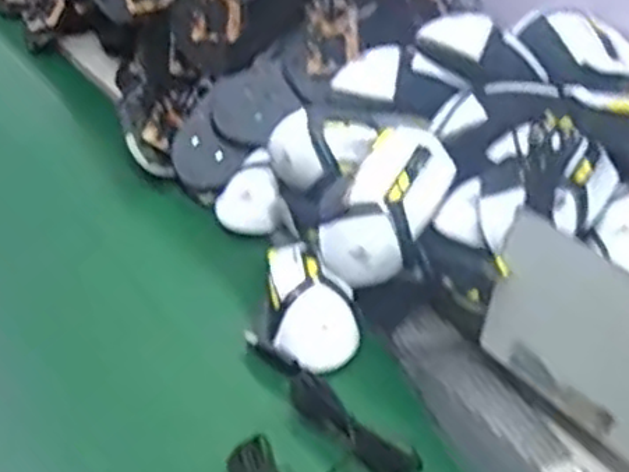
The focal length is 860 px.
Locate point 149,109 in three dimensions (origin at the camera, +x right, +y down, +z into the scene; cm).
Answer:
(-16.8, -12.7, 84.8)

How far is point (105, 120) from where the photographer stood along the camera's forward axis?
101.3 centimetres

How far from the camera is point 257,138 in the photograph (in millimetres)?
798

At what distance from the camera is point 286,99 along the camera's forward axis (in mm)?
797

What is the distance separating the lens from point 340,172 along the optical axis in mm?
680

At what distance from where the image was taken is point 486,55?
719 millimetres

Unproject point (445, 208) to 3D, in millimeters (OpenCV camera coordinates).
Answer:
(93, -20, 661)

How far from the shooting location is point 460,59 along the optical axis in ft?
2.36

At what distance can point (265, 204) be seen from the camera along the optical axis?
29.47 inches

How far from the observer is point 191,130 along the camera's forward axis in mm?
817

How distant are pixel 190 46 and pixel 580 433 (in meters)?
0.50

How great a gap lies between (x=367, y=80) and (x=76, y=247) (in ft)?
1.39

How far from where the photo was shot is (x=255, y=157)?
784 mm

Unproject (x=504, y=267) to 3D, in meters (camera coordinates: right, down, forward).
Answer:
(0.121, 0.021, 0.588)
